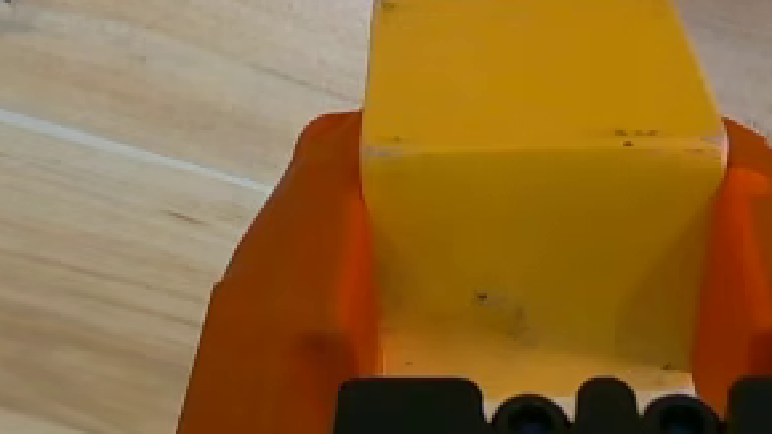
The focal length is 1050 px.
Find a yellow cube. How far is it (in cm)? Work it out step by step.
Pixel: (544, 131)
Edge pixels: (366, 196), (717, 184)
Apparent span = √((717 - 366)² + (196 - 184)²) = 351 px
Real span ≈ 4.1 cm
Distance from the camera = focal length · real span / apparent span = 1050 · 4.1 / 351 = 12.3 cm
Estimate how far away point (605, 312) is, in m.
0.132
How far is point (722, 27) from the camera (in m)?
0.213
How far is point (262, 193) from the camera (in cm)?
24.3
